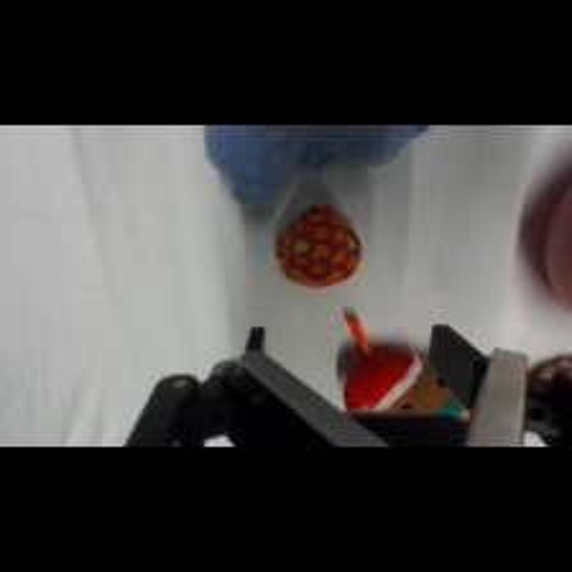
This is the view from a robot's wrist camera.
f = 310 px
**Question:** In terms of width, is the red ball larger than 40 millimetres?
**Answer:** Yes

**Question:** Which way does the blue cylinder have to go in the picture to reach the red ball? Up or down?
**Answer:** down

